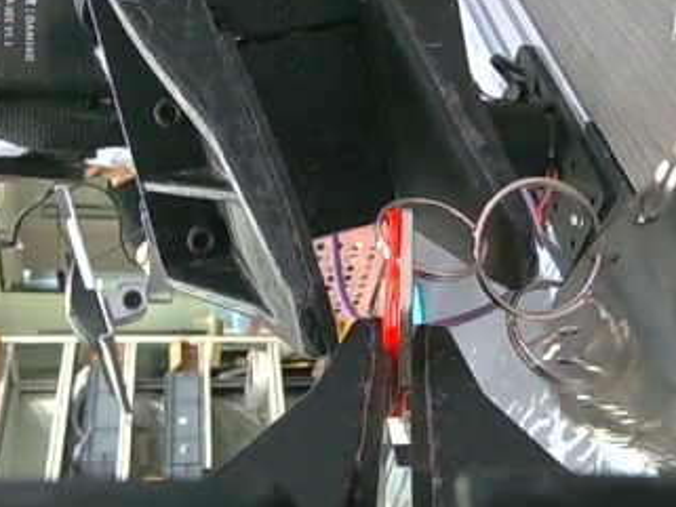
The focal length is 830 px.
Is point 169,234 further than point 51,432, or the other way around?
point 51,432

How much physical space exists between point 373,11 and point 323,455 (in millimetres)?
121

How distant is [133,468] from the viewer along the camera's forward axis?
13.028 feet

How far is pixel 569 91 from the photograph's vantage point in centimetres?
61.2

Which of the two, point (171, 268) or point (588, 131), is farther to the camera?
point (588, 131)

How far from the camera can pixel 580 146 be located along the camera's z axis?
574 mm

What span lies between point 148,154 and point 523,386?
20.89 inches

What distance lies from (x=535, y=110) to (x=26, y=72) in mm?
436

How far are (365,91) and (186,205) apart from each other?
5.1cm

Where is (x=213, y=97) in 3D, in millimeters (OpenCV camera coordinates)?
(-22, -29, 154)

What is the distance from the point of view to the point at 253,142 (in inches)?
5.83

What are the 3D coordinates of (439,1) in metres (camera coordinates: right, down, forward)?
(0.021, -0.052, 0.169)

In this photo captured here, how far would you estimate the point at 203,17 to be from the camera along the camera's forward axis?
16.2 centimetres

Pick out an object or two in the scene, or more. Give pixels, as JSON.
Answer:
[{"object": "thin red plastic tag", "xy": [388, 308]}]

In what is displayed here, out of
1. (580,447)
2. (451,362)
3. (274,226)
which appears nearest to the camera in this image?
(451,362)

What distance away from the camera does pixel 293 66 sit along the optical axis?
0.198m

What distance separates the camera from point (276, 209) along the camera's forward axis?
5.57 inches

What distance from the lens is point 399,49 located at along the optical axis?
0.169m
